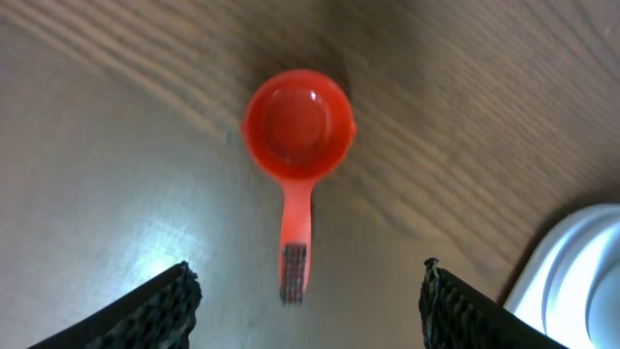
Splitting the photo down the middle, which half would be wrong to throw away if the part of the scale at (581, 276) is needed, left or right?
Answer:
Right.
If I add a logo on one half, which half keeps it off the part of the scale at (581, 276), right or left?
Answer:
Left.
